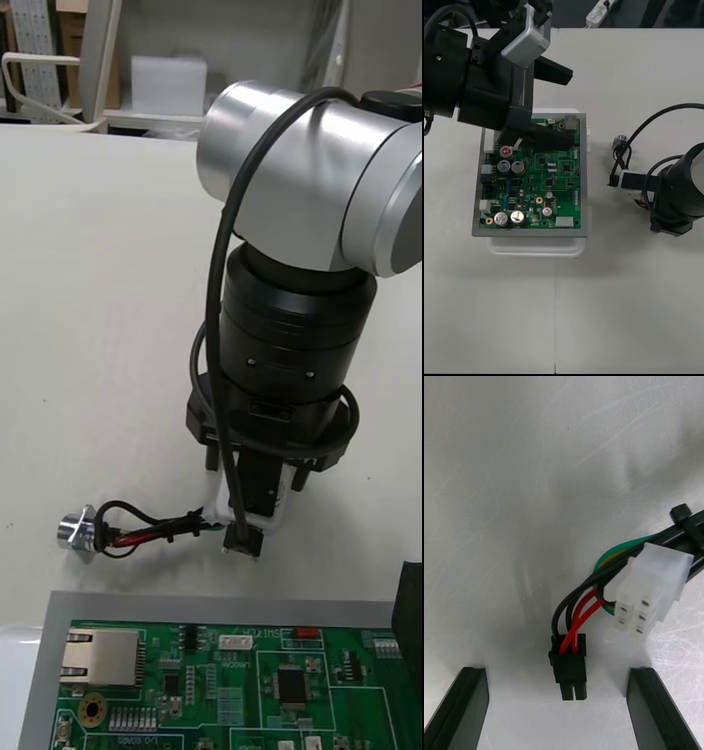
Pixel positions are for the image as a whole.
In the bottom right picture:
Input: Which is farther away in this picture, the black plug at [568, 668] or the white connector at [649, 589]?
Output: The black plug.
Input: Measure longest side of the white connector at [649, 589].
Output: 23 mm.
